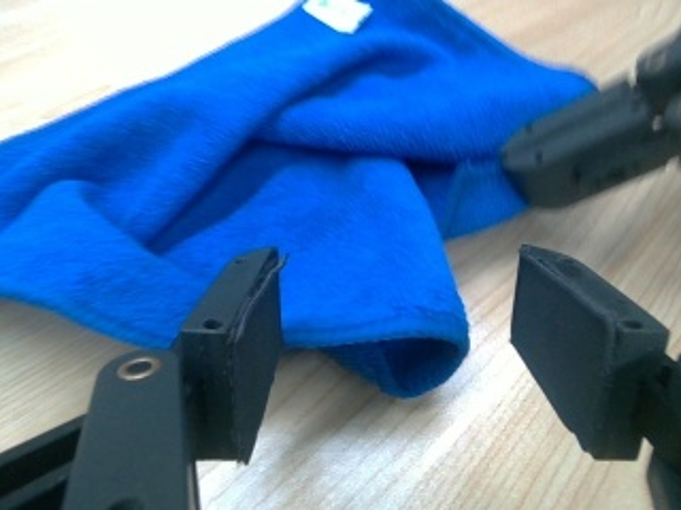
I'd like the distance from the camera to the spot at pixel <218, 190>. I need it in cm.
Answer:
About 17.9 centimetres from the camera.
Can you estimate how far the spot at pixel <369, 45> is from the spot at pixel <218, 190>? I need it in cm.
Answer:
Roughly 9.4 centimetres in a straight line.
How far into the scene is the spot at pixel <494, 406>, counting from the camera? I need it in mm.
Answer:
The depth is 136 millimetres.
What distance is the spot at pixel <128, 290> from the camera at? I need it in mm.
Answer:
Its depth is about 112 millimetres.
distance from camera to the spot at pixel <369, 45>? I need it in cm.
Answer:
20.4 centimetres or so.
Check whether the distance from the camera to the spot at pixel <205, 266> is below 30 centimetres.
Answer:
Yes.
